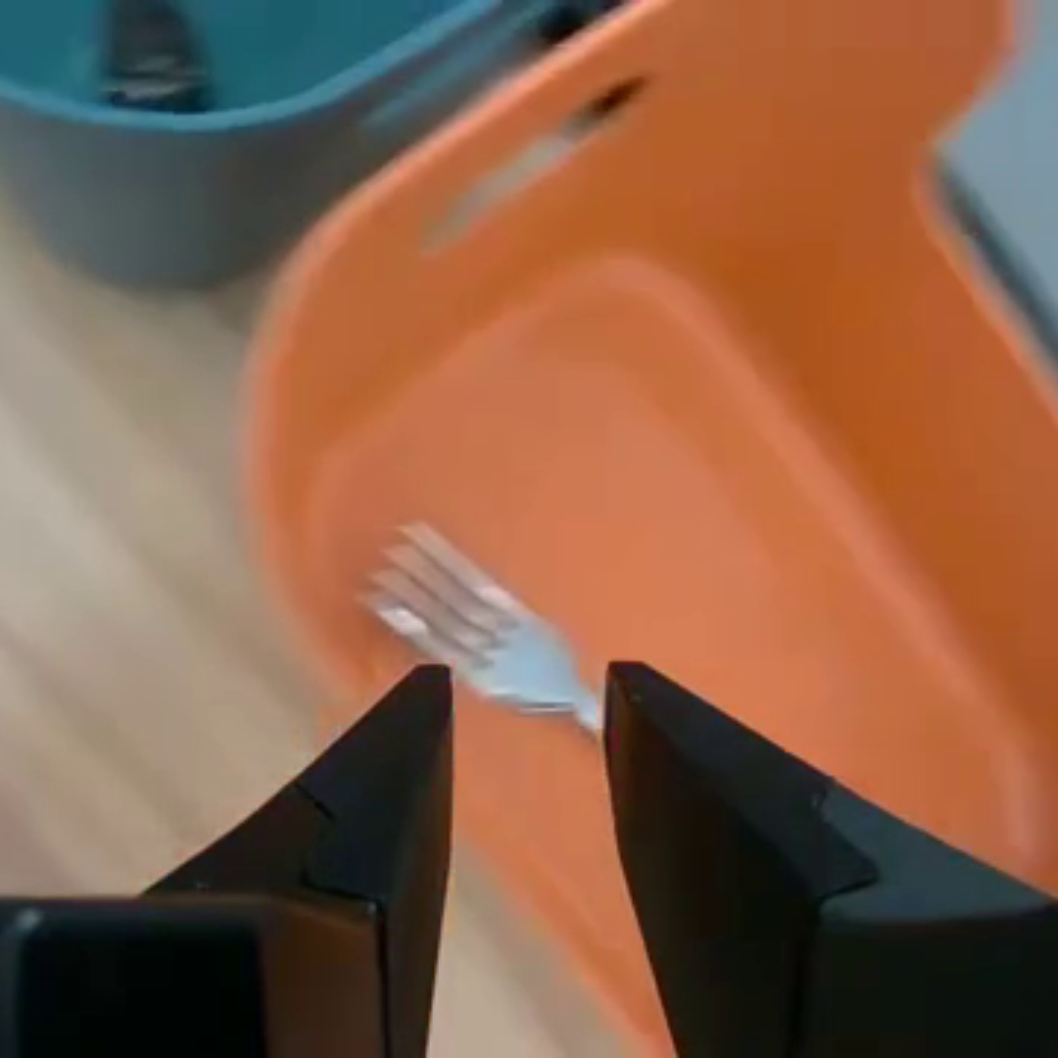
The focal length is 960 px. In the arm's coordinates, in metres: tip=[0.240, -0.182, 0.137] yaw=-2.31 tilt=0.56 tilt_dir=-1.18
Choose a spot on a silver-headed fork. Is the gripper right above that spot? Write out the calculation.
Silver-headed fork: at (462, 624)
Where the gripper would land: (346, 683)
Error right in the image ≈ 0.030 m
Error up in the image ≈ 0.016 m
Image right, in the arm's axes = (cos(yaw), sin(yaw)) = (cos(-2.31), sin(-2.31)) = (-0.674, -0.739)
Image up, in the arm's axes = (-sin(yaw), cos(yaw)) = (0.739, -0.674)
Move = error right × image right + error up × image up = 0.030 × (-0.674, -0.739) + 0.016 × (0.739, -0.674) = (-0.008, -0.033) m
Goal = tip + move = (0.240, -0.182) + (-0.008, -0.033) = (0.232, -0.215) m
Length of the move = √((-0.008)² + (-0.033)²) = 0.034 m
Lined up (within 0.02 m)? 0.034 ≥ 0.02, so no
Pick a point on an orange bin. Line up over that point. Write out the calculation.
Orange bin: at (750, 442)
Where the gripper would land: (346, 683)
Error right in the image ≈ 0.118 m
Error up in the image ≈ 0.071 m
Image right, in the arm's axes = (cos(yaw), sin(yaw)) = (cos(-2.31), sin(-2.31)) = (-0.674, -0.739)
Image up, in the arm's axes = (-sin(yaw), cos(yaw)) = (0.739, -0.674)
Move = error right × image right + error up × image up = 0.118 × (-0.674, -0.739) + 0.071 × (0.739, -0.674) = (-0.027, -0.135) m
Goal = tip + move = (0.240, -0.182) + (-0.027, -0.135) = (0.213, -0.317) m
Length of the move = √((-0.027)² + (-0.135)²) = 0.138 m
Lined up to begin with (within 0.02 m)? 0.138 ≥ 0.02, so no
